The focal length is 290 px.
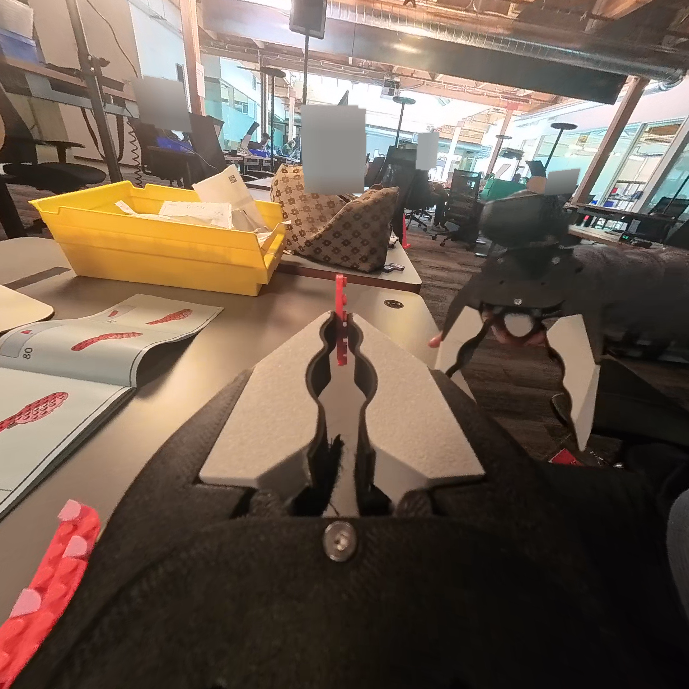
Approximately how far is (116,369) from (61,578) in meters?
0.184

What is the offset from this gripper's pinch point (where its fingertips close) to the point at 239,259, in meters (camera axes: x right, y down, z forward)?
(-0.151, -0.106, 0.262)

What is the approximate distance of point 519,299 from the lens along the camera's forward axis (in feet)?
0.805

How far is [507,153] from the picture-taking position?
4616mm

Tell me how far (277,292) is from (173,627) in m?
0.469

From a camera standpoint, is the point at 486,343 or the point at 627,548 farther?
the point at 486,343

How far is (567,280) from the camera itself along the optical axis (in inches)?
9.04

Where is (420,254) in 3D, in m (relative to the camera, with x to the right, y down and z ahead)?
(0.982, -1.174, 3.760)

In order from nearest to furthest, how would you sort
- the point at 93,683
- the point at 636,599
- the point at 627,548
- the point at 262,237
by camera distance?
the point at 93,683, the point at 636,599, the point at 627,548, the point at 262,237

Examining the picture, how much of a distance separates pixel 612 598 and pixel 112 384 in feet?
1.523

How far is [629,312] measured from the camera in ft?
1.036

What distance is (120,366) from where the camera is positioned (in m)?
0.254

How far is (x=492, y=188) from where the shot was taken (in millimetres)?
3713

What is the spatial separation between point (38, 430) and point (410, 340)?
14.83 inches

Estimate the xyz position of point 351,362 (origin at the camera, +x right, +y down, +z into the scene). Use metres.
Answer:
(0.008, 0.021, 0.342)

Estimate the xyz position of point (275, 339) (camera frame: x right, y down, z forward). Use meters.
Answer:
(-0.085, -0.006, 0.359)

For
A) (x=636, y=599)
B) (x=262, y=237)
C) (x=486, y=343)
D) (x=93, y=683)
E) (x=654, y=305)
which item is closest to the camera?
(x=93, y=683)

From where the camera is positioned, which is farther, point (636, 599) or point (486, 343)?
point (486, 343)

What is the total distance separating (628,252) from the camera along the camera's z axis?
303 mm

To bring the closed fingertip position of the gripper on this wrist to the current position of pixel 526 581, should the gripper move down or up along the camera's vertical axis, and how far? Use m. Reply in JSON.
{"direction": "down", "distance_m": 0.053}

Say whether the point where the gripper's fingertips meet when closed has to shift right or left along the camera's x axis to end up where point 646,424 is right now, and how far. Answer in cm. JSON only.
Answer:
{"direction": "right", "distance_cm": 43.9}

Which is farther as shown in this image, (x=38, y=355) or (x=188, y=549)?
(x=38, y=355)

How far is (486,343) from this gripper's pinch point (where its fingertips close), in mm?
1999

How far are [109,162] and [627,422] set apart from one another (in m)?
1.221

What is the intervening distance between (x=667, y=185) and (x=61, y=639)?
24.161 ft

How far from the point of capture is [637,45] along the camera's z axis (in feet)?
13.245

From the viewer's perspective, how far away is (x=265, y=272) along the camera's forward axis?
1.391 ft
